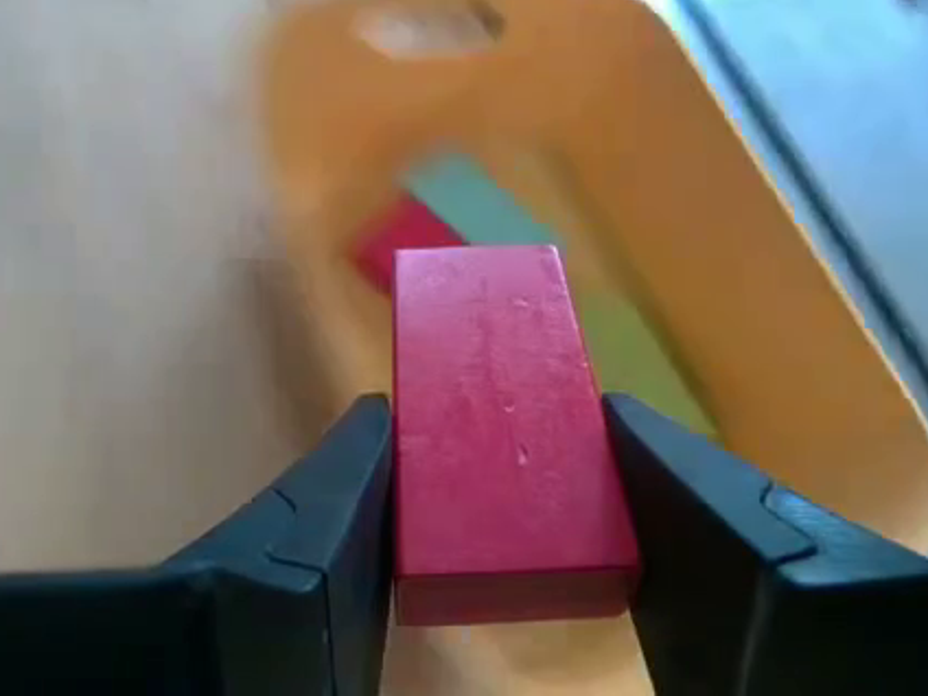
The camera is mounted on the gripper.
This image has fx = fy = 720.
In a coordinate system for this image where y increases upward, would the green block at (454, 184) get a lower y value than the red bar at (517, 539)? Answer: no
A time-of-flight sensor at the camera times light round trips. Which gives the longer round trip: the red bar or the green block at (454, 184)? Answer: the green block
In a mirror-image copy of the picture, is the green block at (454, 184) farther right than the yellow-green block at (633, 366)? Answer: yes
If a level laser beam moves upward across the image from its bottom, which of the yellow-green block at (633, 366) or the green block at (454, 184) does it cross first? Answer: the yellow-green block
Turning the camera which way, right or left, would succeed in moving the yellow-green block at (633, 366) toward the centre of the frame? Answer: right
